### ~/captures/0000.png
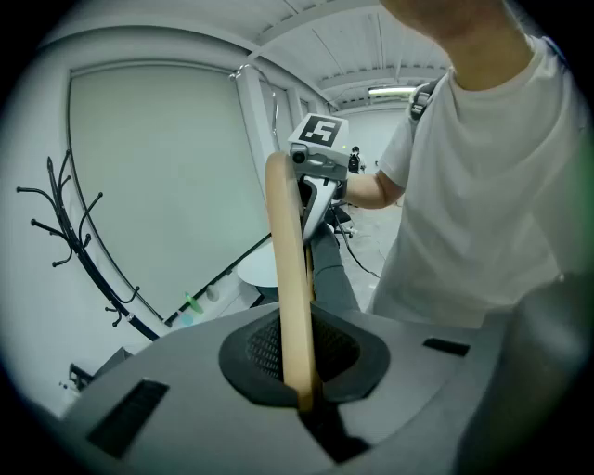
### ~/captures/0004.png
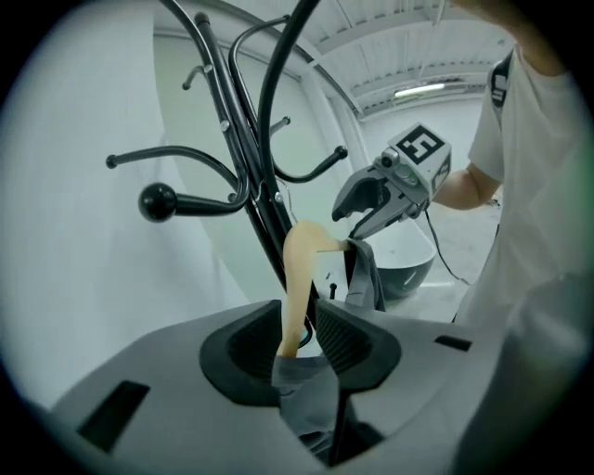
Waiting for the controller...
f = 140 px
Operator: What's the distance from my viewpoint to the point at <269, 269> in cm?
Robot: 71 centimetres.
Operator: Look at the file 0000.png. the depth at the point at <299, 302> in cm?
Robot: 8 centimetres.
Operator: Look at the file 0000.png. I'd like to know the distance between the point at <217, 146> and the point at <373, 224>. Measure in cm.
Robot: 270 centimetres.
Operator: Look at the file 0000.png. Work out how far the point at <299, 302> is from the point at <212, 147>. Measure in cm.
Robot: 152 centimetres.
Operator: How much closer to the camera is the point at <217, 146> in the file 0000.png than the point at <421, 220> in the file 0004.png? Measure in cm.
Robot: 109 centimetres.
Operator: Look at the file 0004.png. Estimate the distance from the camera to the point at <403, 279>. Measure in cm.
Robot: 89 centimetres.
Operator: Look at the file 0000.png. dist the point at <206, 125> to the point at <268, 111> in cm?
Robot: 94 centimetres.
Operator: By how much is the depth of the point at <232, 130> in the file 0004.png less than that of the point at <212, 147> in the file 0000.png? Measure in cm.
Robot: 92 centimetres.
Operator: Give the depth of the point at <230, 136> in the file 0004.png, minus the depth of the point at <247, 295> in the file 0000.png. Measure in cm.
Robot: -121 centimetres.
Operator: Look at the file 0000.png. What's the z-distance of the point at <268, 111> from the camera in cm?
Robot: 147 centimetres.
